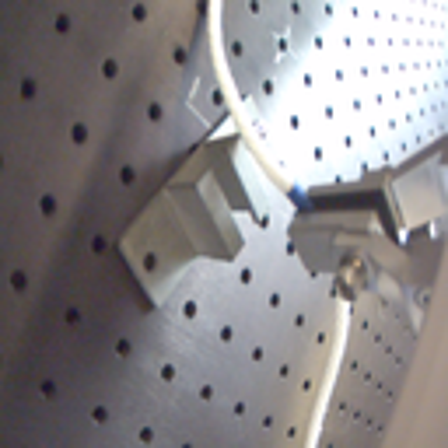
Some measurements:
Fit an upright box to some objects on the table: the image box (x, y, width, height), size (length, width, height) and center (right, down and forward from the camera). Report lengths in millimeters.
gray metal bracket: [119, 133, 147, 175]; [62, 29, 28]; [-10, -2, 151] mm

